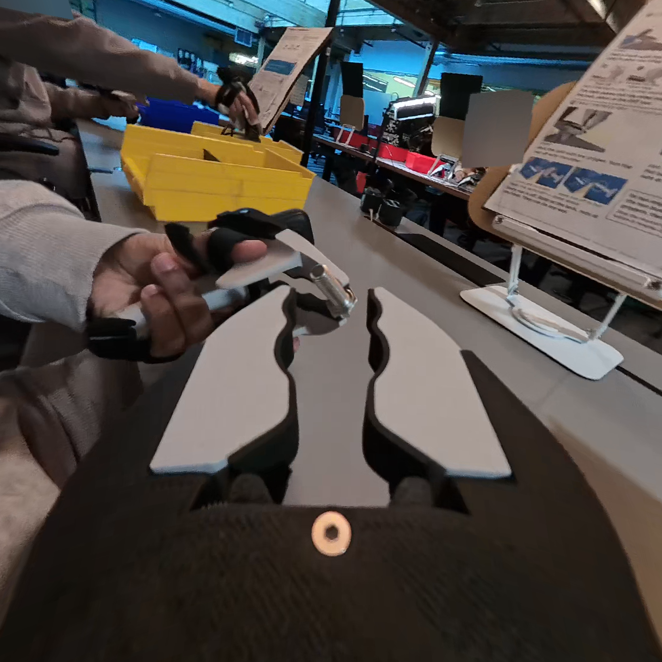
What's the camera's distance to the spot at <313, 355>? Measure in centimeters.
33.6 cm.
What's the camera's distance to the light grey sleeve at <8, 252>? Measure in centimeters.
20.2 cm.
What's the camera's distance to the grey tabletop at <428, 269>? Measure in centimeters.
63.2 cm.
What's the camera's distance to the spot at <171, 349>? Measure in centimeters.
21.6 cm.
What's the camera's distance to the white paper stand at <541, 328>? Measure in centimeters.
50.7 cm.
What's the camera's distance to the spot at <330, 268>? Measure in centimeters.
17.7 cm.
